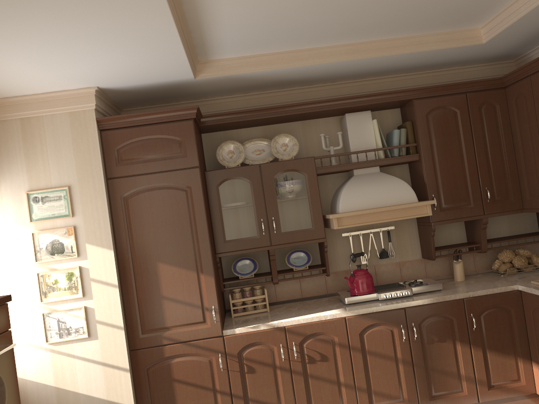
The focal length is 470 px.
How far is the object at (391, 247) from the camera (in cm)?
368.5
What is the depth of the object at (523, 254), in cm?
359.7
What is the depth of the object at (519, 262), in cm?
352.8
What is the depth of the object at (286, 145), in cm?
349.8
